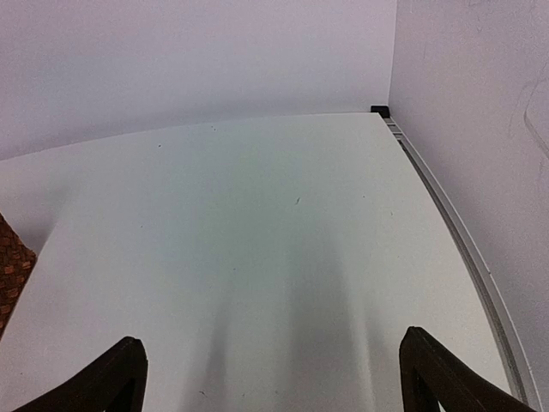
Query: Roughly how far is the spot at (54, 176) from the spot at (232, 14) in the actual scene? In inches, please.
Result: roughly 14.1 in
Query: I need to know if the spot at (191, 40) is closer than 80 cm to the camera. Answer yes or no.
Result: yes
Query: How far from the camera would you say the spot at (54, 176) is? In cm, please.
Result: roughly 37.1 cm
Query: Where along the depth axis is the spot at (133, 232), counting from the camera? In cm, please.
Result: roughly 26.7 cm
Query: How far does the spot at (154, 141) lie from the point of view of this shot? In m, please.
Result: roughly 0.406 m
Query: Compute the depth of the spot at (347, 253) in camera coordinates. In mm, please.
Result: roughly 228 mm
